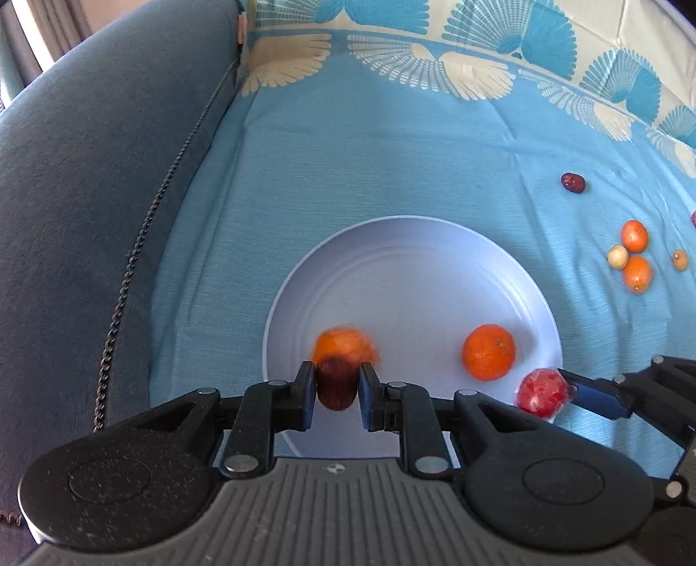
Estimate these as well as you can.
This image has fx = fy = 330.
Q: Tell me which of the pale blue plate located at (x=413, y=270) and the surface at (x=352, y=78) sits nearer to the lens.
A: It looks like the pale blue plate located at (x=413, y=270) is nearer.
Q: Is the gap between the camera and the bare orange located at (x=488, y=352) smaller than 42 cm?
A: yep
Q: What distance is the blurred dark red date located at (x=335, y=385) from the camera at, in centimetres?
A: Its depth is about 14.7 cm.
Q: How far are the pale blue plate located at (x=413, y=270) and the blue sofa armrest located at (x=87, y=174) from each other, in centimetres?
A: ~23.1 cm
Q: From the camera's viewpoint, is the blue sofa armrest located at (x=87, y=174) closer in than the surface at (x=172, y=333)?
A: yep
